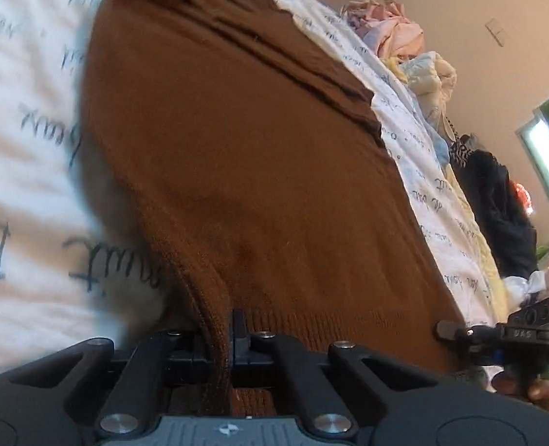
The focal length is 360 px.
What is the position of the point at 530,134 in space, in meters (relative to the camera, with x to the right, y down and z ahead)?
(1.597, -0.548, 1.772)

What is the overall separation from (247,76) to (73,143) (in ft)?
0.635

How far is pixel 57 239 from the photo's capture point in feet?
0.389

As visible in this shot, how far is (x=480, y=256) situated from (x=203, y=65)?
614 mm

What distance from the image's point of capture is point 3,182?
0.358 ft

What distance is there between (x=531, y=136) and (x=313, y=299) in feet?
7.528

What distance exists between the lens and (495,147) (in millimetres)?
1905

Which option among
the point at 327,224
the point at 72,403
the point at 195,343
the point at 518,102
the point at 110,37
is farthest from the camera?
the point at 518,102

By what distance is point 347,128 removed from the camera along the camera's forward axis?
1.359 ft

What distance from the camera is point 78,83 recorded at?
16.0 cm

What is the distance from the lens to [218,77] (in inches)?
10.33

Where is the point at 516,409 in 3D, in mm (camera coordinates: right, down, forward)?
(54, 39, 58)

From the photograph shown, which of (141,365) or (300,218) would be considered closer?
(141,365)

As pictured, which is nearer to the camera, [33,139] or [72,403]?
[72,403]

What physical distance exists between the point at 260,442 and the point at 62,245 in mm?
106

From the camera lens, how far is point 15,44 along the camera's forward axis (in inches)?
5.39

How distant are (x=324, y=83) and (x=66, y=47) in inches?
13.17

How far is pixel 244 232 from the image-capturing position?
0.631 feet

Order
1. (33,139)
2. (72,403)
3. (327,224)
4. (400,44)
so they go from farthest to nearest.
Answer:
(400,44) → (327,224) → (33,139) → (72,403)

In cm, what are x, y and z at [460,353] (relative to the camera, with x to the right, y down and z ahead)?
(20.8, 13.8, 34.1)

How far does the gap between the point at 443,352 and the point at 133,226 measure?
318 millimetres

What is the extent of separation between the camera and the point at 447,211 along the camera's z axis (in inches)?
21.45

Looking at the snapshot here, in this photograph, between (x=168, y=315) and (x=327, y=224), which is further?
(x=327, y=224)
